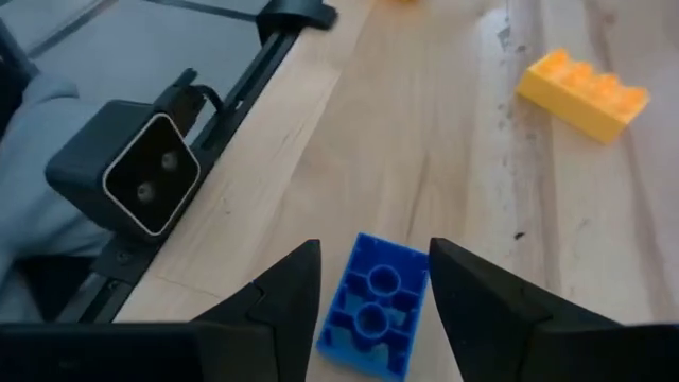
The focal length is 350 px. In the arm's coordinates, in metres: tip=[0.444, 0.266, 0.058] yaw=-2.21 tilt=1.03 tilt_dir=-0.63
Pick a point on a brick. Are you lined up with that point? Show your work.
Brick: at (373, 306)
Going straight down, the gripper lands at: (370, 287)
Gap right in the picture ≈ 0.002 m
Gap up in the picture ≈ -0.007 m
Picture right, in the arm's axes = (cos(yaw), sin(yaw)) = (cos(-2.21), sin(-2.21)) = (-0.597, -0.803)
Picture up, in the arm's axes = (-sin(yaw), cos(yaw)) = (0.803, -0.597)
Move = gap right × picture right + gap up × picture up = 0.002 × (-0.597, -0.803) + (-0.007) × (0.803, -0.597) = (-0.007, 0.003) m
Goal = tip + move = (0.444, 0.266) + (-0.007, 0.003) = (0.437, 0.269) m
Distance to move = √((-0.007)² + 0.003²) = 0.008 m
Lined up (within 0.02 m)? 0.008 < 0.02, so yes
